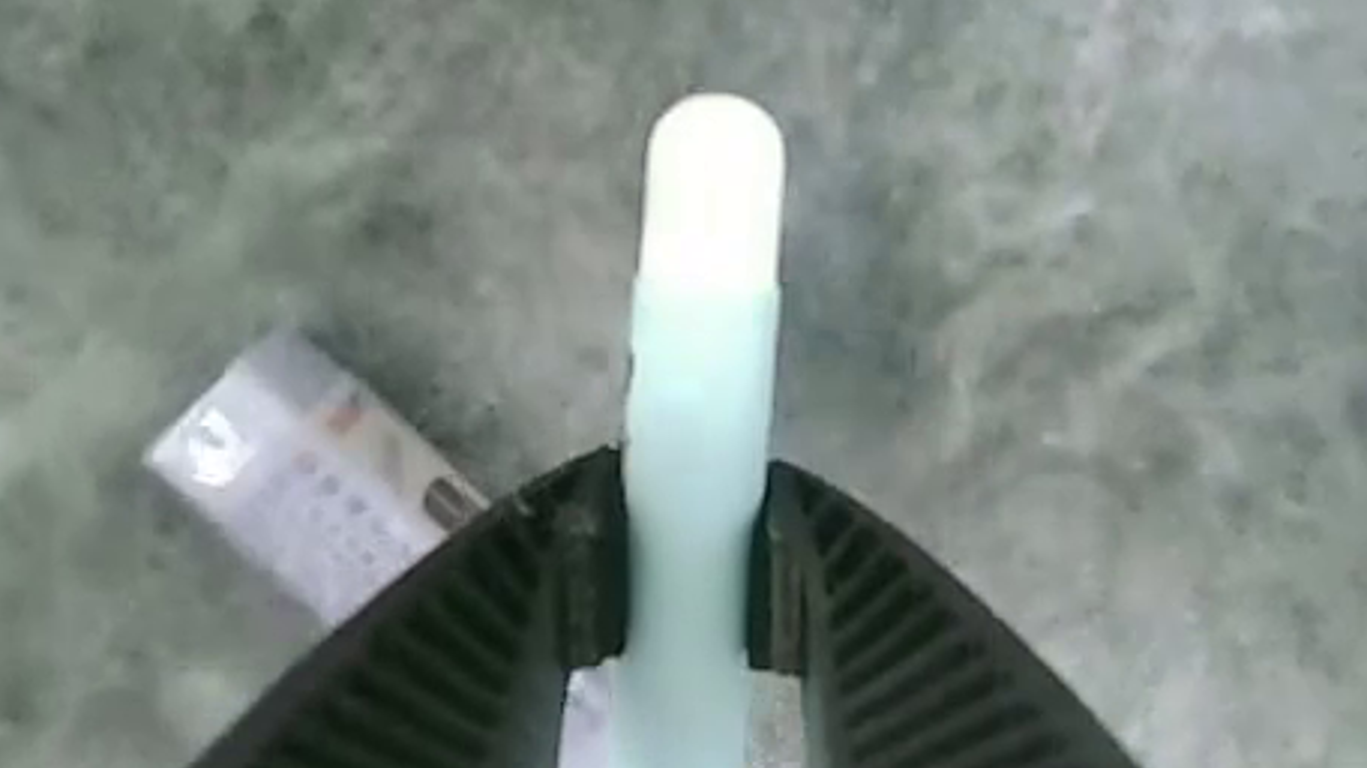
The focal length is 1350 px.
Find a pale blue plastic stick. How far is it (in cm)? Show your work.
Position in the image: (714, 160)
Endpoints: (629, 519), (752, 528)
Span in the image = √((752 − 629)² + (528 − 519)²) = 123 px
Physical span ≈ 1.1 cm
Depth = focal length × physical span / span in the image = 1350 × 1.1 / 123 = 12.1 cm
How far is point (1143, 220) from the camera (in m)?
0.15
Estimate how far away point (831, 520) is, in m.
0.12
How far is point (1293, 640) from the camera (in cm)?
16.1
